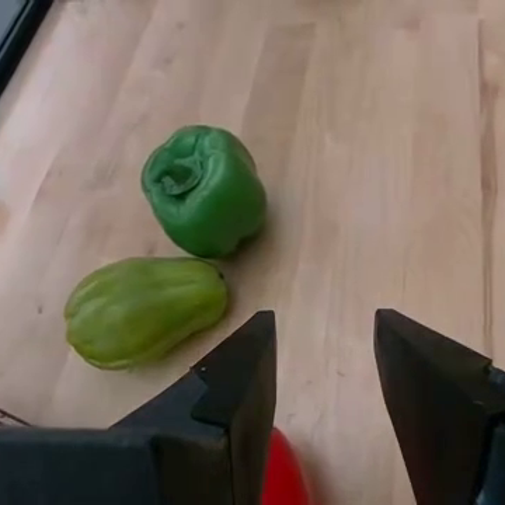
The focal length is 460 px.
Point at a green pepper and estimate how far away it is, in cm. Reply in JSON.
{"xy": [201, 188], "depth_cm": 27.0}
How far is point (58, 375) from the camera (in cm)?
32.5
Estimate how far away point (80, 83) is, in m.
0.470
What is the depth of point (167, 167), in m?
0.286
